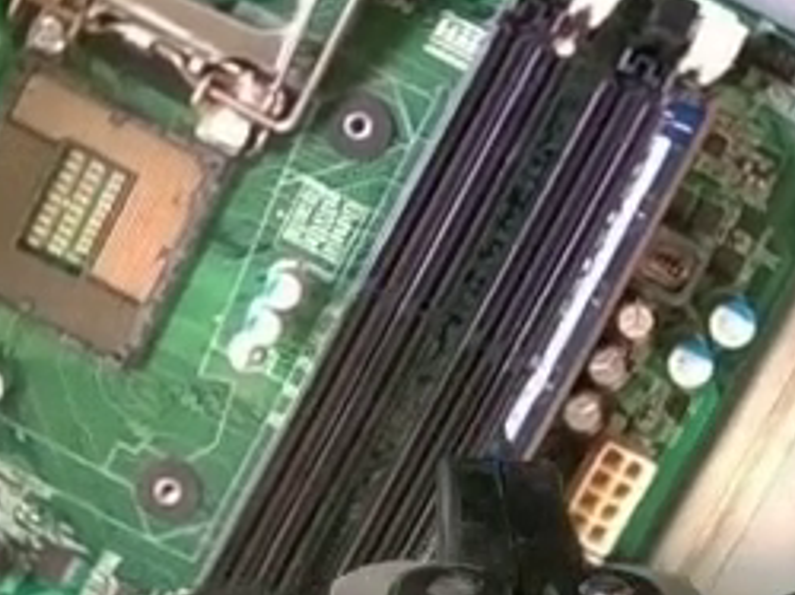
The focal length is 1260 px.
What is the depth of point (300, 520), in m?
0.222
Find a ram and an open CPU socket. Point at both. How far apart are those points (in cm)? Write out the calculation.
Ram: at (624, 233), depth ≈ 20.1 cm
Open CPU socket: at (77, 214), depth ≈ 22.4 cm
Gap across the image ≈ 9.3 cm
Depth gap = 22.4 - 20.1 = 2.3 cm
Straight-line distance = √(gap across the image² + depth gap²) = √(9.3² + 2.3²) = 9.6 cm
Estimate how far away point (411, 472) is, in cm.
22.1
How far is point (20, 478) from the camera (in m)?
0.229
